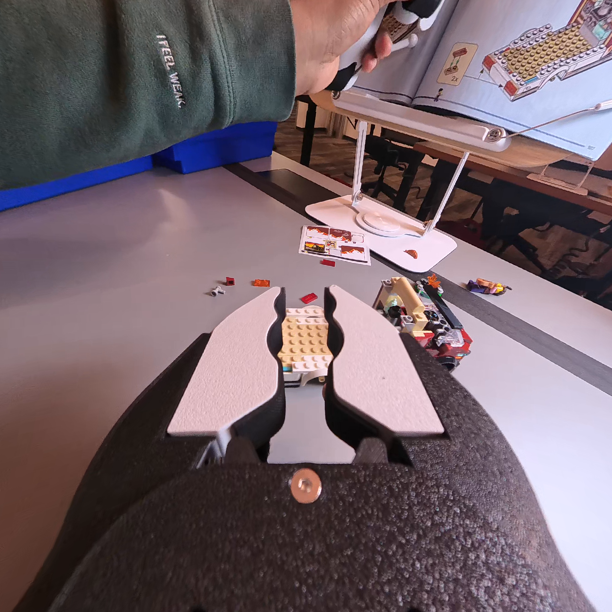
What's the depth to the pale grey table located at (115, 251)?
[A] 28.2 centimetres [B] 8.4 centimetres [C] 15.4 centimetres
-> [A] 28.2 centimetres
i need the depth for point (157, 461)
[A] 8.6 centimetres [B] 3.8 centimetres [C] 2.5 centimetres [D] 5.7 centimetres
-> [D] 5.7 centimetres
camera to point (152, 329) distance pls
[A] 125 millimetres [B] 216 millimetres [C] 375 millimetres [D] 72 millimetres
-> [B] 216 millimetres
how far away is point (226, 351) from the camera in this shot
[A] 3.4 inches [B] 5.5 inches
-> [A] 3.4 inches
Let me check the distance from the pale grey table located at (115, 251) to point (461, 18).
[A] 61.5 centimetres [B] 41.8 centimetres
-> [B] 41.8 centimetres
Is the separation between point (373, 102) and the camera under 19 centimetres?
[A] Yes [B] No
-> [B] No
